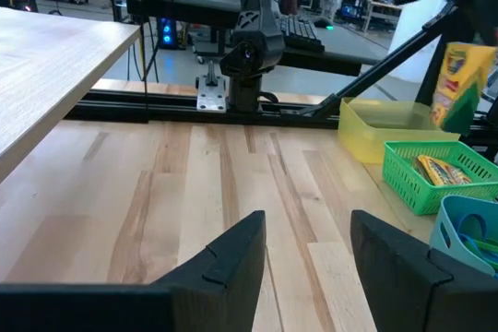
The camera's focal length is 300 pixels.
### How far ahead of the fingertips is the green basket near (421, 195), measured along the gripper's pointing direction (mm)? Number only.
243

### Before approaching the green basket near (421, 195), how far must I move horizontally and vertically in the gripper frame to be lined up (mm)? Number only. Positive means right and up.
(+161, -103)

